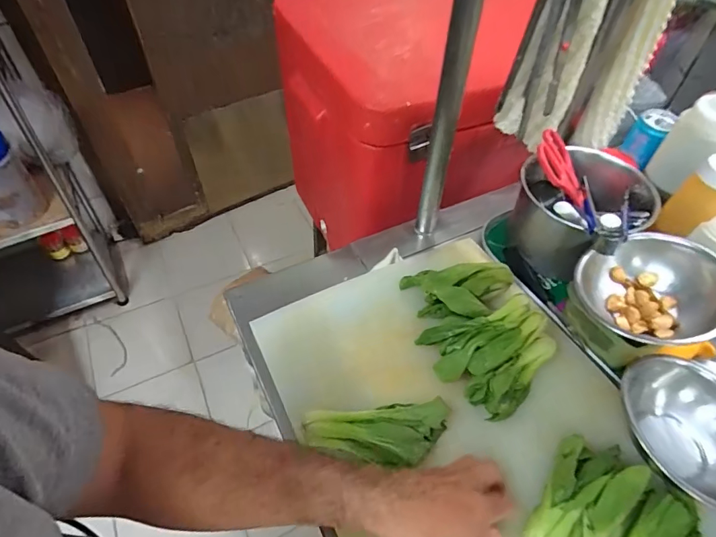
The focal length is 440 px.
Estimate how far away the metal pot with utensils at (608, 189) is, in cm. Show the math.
Endpoints: (510, 214), (658, 213)
Real size ~ 20.8 cm
Size in the image = sqrt((658 - 510)**2 + (214 - 213)**2) = 148 px
Depth = focal length * real size / size in the image = 440 * 20.8 / 148 = 61.8 cm
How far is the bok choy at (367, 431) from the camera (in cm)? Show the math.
Endpoints: (303, 440), (446, 423)
Real size ~ 14.6 cm
Size in the image = sqrt((446 - 303)**2 + (440 - 423)**2) = 144 px
Depth = focal length * real size / size in the image = 440 * 14.6 / 144 = 44.6 cm
